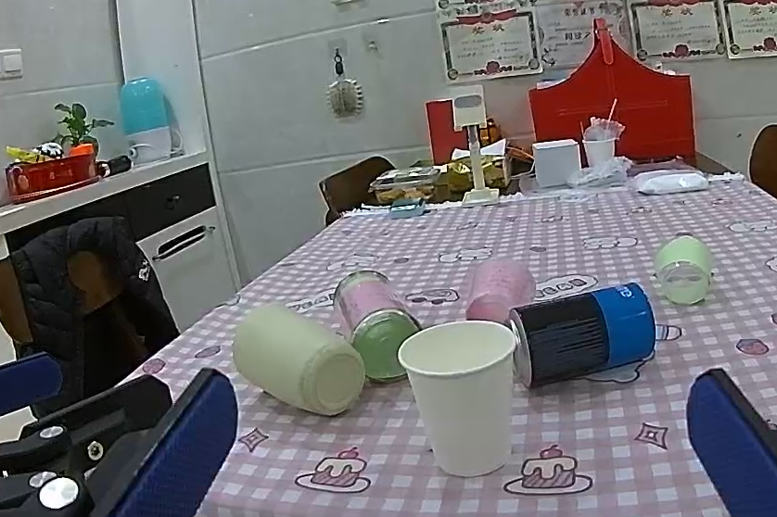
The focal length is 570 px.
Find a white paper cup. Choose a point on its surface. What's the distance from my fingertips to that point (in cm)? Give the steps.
Where the fingertips would meet: pixel (465, 372), depth ≈ 12.9 cm
White paper cup: pixel (470, 436), depth ≈ 33.7 cm
Ahead = object depth - fingertip depth = 33.7 - 12.9 = 20.8 cm
Right of the fingertips ≈ 0.5 cm
Down from the fingertips ≈ 10.1 cm
Distance = √(ahead² + right² + down²) = √(20.8² + 0.5² + 10.1²) = 23.1 cm
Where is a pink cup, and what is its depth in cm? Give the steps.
Location: (501, 285)
Opposite edges: (468, 287), (533, 294)
Apparent size = √((533 - 468)² + (294 - 287)²) = 65 px
Physical size ≈ 6.3 cm
Distance from the camera = focal length · physical size / apparent size = 570 · 6.3 / 65 = 55.2 cm
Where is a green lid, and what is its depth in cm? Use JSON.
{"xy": [382, 332], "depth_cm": 47.8}
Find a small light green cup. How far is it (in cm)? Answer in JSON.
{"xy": [681, 265], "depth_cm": 54.4}
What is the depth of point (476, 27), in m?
1.590
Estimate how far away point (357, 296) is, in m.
0.522
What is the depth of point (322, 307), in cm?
68.8
